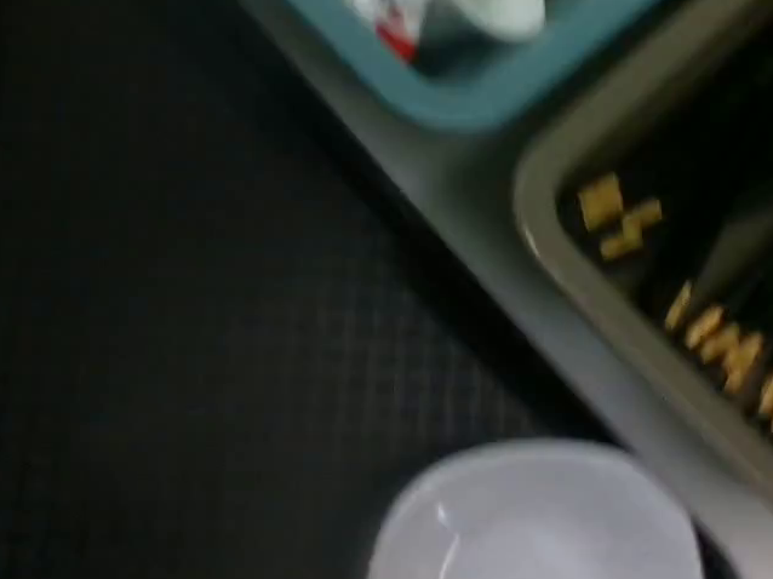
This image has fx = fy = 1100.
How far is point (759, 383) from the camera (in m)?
0.448
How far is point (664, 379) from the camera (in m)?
0.352
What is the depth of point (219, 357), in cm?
39.3
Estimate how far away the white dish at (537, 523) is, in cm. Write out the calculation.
Actual size ≈ 11.2 cm
Edge pixels: (384, 523), (690, 523)
Size in the image = 690 - 384 = 306 px
Distance = focal length * actual size / size in the image = 1100 * 11.2 / 306 = 40.3 cm
